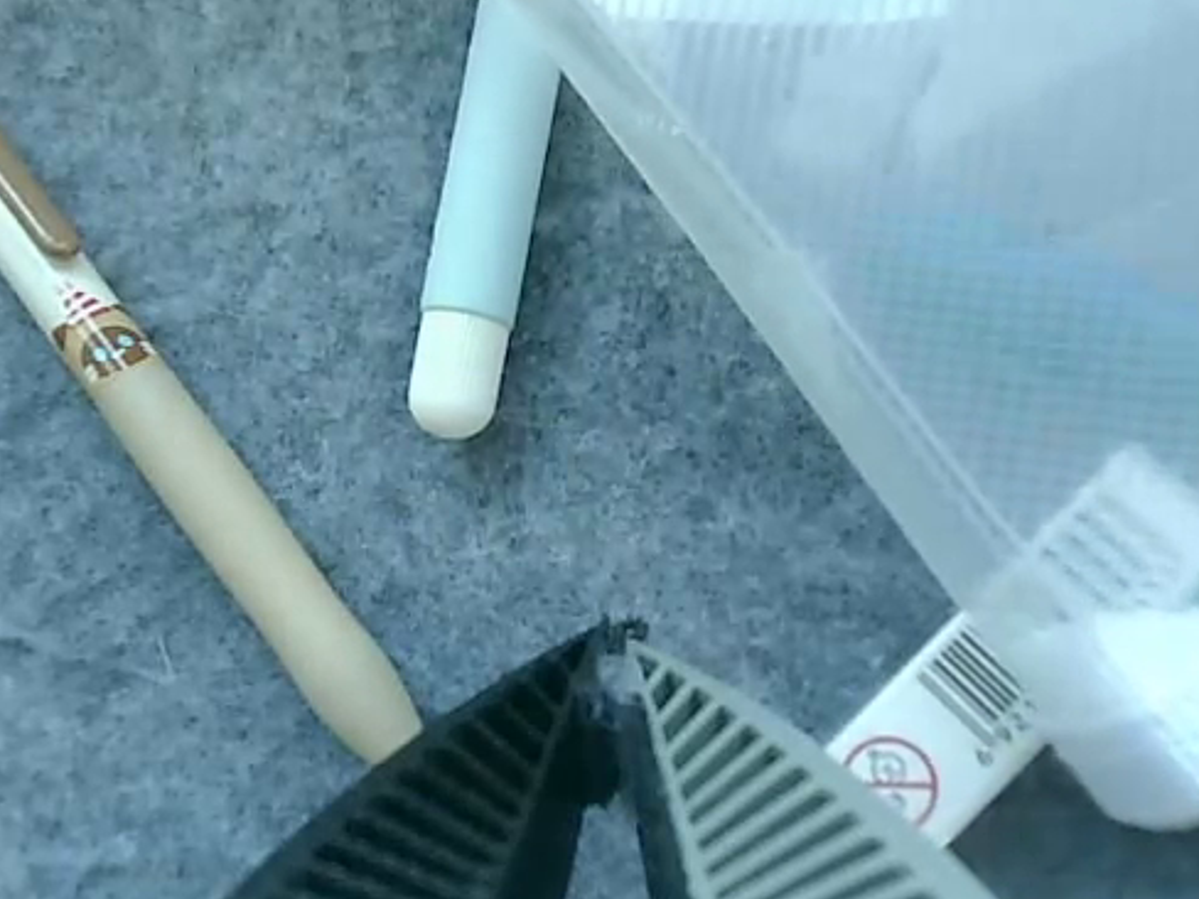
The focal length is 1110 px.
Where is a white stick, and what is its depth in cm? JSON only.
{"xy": [487, 192], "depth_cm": 13.6}
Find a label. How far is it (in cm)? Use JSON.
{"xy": [966, 711], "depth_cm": 11.3}
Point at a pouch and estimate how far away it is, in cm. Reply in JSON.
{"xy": [966, 217], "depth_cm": 12.9}
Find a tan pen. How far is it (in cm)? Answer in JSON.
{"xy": [133, 389], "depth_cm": 14.0}
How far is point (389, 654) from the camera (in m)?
0.140
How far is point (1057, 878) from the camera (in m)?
0.125
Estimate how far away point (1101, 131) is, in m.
0.128
